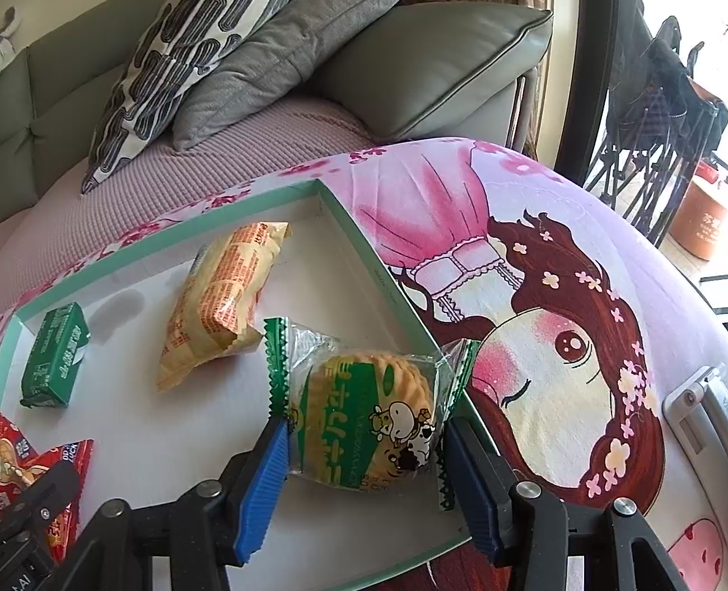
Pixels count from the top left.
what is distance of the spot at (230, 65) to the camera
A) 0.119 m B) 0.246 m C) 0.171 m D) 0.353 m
D) 0.353 m
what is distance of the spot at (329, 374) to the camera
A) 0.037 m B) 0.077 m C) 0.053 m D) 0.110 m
D) 0.110 m
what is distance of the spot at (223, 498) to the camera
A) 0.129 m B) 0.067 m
B) 0.067 m
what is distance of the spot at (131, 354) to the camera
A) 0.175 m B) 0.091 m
A) 0.175 m
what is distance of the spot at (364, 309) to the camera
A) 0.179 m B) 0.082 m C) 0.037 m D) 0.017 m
A) 0.179 m
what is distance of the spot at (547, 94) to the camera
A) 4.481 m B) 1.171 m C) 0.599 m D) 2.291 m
C) 0.599 m
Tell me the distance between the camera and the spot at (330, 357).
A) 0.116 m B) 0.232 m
A) 0.116 m
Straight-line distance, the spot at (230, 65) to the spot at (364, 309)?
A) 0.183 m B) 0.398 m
B) 0.398 m
